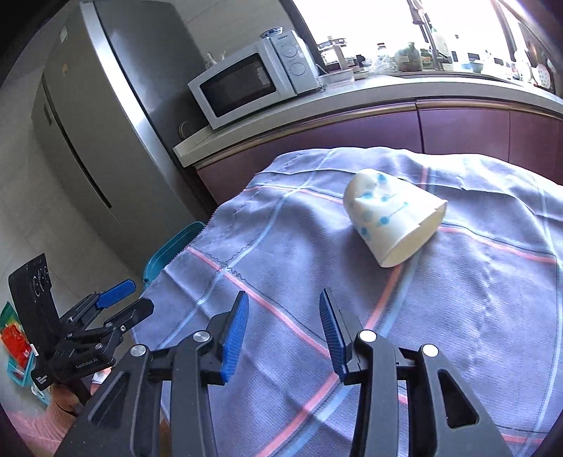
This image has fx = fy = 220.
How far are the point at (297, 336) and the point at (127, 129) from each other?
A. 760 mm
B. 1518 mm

A

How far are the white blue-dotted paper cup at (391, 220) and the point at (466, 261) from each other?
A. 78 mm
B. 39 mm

A

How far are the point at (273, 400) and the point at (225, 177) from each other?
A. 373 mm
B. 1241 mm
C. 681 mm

C

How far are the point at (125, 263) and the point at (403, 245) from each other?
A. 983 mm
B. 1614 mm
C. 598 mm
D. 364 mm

B

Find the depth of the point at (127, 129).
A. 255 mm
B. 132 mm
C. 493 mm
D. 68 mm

C

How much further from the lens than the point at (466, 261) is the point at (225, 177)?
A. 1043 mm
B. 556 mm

B

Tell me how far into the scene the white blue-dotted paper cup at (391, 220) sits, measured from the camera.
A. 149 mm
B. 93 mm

A

